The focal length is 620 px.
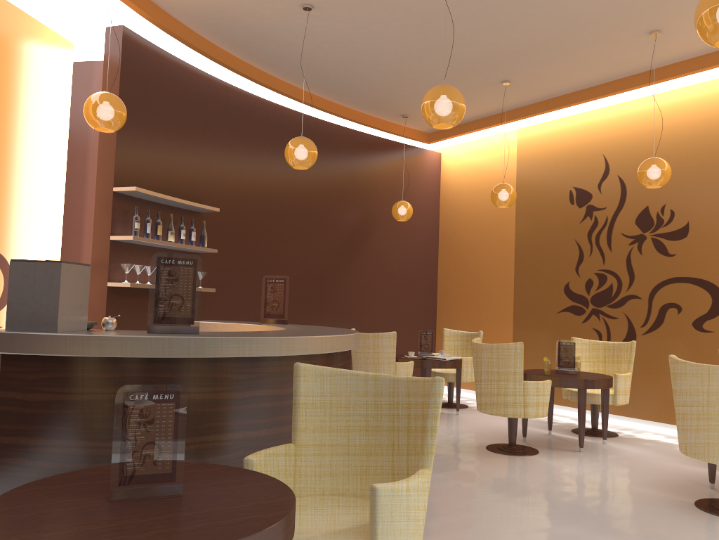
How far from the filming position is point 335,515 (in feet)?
7.90

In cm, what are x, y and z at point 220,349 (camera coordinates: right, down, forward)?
(-68, 39, 305)

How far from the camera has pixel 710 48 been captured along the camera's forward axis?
6.30 meters

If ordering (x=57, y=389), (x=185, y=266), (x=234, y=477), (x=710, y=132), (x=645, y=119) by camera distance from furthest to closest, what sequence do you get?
1. (x=645, y=119)
2. (x=710, y=132)
3. (x=185, y=266)
4. (x=57, y=389)
5. (x=234, y=477)

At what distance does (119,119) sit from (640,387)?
6.17 metres

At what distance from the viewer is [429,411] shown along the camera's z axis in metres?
2.37

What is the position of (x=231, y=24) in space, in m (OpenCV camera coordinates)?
(-1.27, -2.42, 6.15)

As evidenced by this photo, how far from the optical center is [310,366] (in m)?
2.75

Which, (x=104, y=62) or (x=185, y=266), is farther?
(x=104, y=62)

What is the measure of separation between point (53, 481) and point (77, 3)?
4.93 meters

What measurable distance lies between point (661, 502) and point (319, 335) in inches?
107

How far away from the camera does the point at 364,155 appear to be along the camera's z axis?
9037 mm

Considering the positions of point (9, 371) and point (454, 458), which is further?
point (454, 458)

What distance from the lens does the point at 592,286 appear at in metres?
7.76

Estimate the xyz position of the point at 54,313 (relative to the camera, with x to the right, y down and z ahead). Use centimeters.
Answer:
(-144, 20, 295)

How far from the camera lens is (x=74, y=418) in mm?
2869

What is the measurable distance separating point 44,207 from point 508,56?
4937 mm

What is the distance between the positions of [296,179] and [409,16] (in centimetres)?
290

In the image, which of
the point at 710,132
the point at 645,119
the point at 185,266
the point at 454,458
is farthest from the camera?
the point at 645,119

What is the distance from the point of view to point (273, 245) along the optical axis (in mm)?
7818

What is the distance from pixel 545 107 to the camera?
7.97 m

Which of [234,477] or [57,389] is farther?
[57,389]

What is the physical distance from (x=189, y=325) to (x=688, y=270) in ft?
19.0
